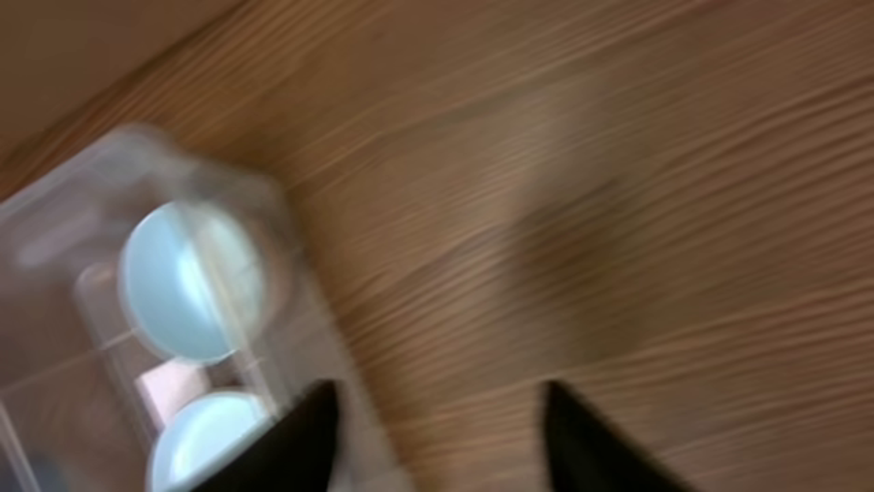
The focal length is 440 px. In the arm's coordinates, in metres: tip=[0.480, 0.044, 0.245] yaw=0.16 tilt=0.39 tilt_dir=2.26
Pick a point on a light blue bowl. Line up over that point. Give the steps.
Light blue bowl: at (223, 421)
Going straight down, the gripper lands at: (501, 260)
Offset right in the picture ≈ -0.241 m
Offset up in the picture ≈ -0.150 m
Picture right, in the arm's axes = (cos(yaw), sin(yaw)) = (cos(0.16), sin(0.16)) = (0.987, 0.159)
Picture up, in the arm's axes = (-sin(yaw), cos(yaw)) = (-0.159, 0.987)
Move = offset right × picture right + offset up × picture up = -0.241 × (0.987, 0.159) + (-0.150) × (-0.159, 0.987) = (-0.214, -0.186) m
New position = tip + move = (0.480, 0.044) + (-0.214, -0.186) = (0.266, -0.142) m
Distance to move = √((-0.214)² + (-0.186)²) = 0.284 m
Lined up before the move (within 0.02 m)? 0.284 ≥ 0.02, so no
